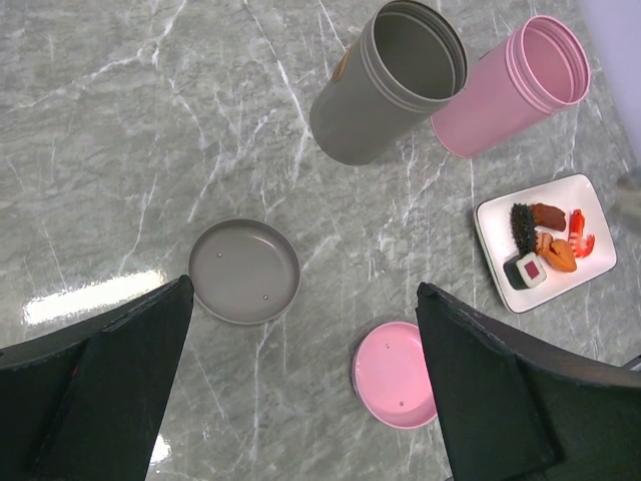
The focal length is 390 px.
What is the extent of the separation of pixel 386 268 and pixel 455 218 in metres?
0.132

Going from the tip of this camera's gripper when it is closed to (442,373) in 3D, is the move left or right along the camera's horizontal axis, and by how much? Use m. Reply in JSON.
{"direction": "right", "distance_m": 0.043}

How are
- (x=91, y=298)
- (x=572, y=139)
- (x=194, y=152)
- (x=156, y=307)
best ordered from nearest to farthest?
(x=156, y=307) → (x=91, y=298) → (x=194, y=152) → (x=572, y=139)

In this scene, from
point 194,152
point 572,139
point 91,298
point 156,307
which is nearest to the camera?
point 156,307

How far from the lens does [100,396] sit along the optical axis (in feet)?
0.294

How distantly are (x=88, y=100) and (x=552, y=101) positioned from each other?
0.484 m

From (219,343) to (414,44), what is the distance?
0.364m

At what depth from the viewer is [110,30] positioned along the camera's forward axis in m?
0.409

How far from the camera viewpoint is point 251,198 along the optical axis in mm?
432

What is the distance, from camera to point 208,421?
0.376 metres

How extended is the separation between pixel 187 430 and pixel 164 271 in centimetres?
15.3

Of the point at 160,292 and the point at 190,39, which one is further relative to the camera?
the point at 190,39

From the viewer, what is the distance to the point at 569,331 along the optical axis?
0.572 meters

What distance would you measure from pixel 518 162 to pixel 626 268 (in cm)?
27.0

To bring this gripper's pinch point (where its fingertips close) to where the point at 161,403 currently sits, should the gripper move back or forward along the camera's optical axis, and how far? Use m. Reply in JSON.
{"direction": "back", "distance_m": 0.026}

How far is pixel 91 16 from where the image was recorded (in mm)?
404

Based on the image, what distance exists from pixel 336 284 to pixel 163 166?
0.224 metres

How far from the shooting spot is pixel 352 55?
0.364 m

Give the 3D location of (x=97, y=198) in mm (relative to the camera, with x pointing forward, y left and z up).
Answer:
(375, 214, 43)

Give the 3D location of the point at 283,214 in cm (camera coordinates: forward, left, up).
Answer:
(44.2, 4.0, 3.2)

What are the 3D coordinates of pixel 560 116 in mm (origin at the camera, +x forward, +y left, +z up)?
(655, -407, 213)

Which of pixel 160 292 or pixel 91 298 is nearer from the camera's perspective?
pixel 160 292

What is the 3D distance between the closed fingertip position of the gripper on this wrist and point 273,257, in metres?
0.275

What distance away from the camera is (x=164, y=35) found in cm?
42.9

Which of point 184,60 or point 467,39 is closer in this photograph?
point 184,60

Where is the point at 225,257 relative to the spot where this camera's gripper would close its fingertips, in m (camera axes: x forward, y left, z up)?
(0.255, 0.090, 0.003)

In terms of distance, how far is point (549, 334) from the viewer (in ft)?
1.823
